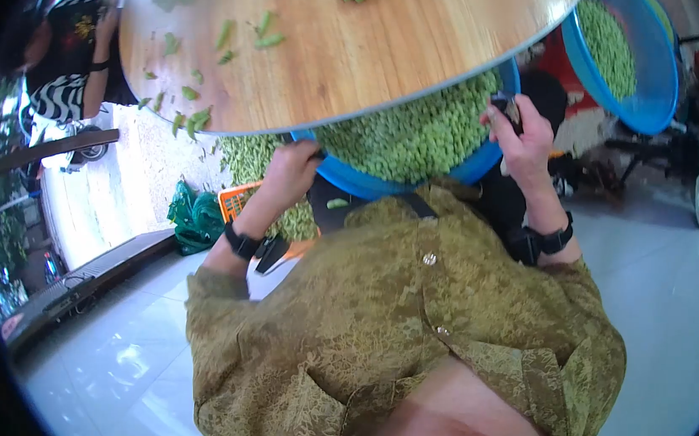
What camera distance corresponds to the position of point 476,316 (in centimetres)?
17.6

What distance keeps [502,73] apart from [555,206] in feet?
0.862

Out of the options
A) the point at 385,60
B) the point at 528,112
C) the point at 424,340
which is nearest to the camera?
the point at 424,340

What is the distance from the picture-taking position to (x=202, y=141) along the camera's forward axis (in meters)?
1.230

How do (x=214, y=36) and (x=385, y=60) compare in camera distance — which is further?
(x=214, y=36)

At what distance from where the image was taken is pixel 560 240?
26.5 centimetres

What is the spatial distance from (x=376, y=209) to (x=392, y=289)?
8.21 inches

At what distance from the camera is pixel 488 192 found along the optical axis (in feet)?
1.434

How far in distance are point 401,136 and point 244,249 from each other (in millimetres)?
322

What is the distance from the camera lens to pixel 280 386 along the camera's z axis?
6.15 inches

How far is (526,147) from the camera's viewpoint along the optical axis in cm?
22.3

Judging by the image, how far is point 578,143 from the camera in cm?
78.2

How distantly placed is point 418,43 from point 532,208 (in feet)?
0.840

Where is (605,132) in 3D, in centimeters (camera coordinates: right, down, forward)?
(116.5, -36.7, 69.1)

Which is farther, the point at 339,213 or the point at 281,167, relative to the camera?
the point at 339,213

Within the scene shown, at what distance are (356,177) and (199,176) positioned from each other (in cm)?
124.2

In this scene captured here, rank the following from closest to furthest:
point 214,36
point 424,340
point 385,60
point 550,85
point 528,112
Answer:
point 424,340 → point 528,112 → point 385,60 → point 214,36 → point 550,85

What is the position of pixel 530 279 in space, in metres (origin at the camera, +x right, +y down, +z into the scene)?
(0.178, 0.066, 0.208)

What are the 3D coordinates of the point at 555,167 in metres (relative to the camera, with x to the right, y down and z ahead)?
(0.828, -0.188, 0.791)

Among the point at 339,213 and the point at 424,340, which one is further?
the point at 339,213

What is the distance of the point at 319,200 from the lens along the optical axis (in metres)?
0.526

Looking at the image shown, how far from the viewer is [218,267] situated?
0.329 m

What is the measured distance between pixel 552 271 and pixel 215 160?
1458 mm
